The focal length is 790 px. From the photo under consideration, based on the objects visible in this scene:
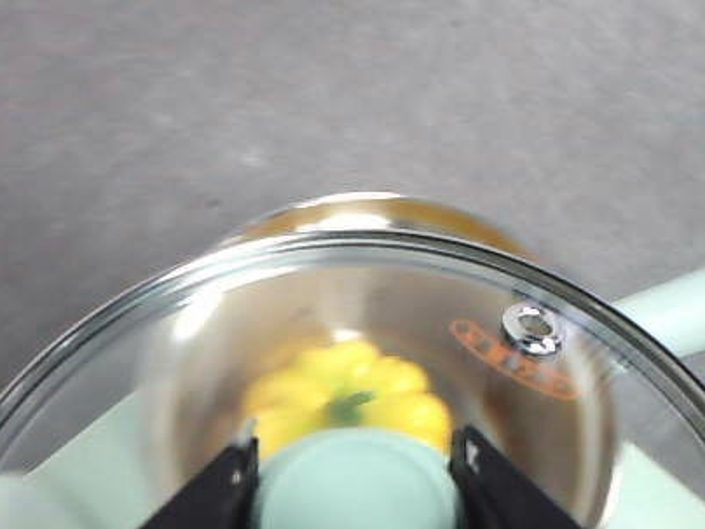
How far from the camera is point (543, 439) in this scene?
0.505ft

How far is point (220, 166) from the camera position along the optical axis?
474 mm

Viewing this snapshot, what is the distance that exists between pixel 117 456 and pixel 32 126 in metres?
0.380

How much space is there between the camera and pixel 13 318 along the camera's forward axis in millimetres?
411

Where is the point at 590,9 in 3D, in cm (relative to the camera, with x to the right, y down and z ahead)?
(17.3, -18.5, 57.8)

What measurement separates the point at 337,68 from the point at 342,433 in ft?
1.458

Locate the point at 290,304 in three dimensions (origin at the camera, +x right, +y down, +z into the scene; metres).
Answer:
(-0.013, 0.009, 0.171)

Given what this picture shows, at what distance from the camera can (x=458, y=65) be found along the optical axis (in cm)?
53.7

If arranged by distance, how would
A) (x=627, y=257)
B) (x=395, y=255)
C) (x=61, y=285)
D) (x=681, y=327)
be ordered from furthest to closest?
(x=627, y=257) > (x=61, y=285) > (x=681, y=327) > (x=395, y=255)

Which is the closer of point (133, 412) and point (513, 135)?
point (133, 412)

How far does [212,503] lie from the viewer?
0.097m

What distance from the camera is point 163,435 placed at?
15.3cm

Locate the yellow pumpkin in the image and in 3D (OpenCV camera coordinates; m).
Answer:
(348, 397), at (-0.001, 0.027, 0.162)

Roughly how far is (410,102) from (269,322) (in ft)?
1.216

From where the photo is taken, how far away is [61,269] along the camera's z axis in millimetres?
428

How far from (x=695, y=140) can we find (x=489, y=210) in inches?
6.09

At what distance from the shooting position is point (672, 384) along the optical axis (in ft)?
0.516

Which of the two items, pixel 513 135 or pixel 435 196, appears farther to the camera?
pixel 513 135
